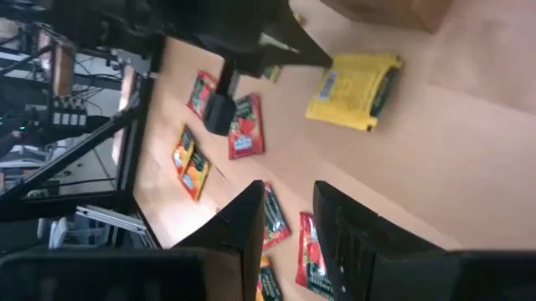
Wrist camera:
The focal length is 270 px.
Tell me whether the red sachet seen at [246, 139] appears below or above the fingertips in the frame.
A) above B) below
A)
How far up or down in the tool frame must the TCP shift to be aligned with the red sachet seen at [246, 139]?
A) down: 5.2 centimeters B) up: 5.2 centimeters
A)
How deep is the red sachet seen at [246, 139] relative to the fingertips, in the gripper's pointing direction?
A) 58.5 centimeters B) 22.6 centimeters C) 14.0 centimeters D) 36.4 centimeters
B)
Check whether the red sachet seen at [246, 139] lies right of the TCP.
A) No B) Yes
A)
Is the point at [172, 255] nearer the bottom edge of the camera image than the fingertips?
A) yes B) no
A)
